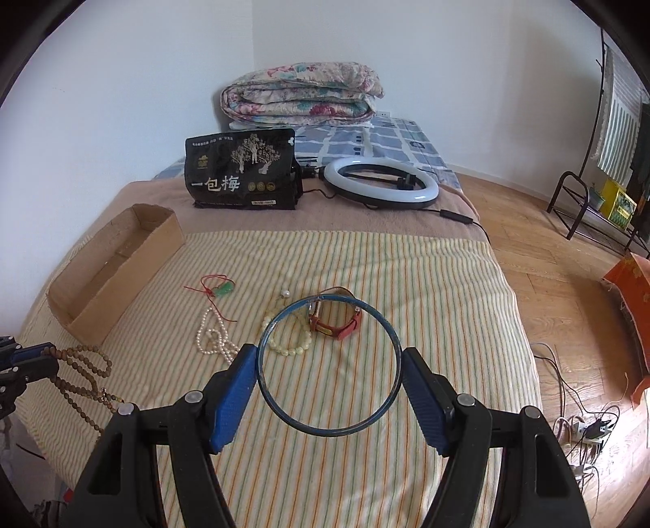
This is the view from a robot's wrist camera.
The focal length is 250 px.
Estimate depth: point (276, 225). 410 mm.
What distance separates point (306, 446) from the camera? 189 mm.
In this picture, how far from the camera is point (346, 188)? 438 mm.
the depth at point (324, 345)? 258 mm.
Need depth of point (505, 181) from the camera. 1372 mm.
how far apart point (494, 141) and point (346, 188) 1533 mm.
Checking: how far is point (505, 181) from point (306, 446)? 1985 mm.
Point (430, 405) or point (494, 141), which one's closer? Point (430, 405).
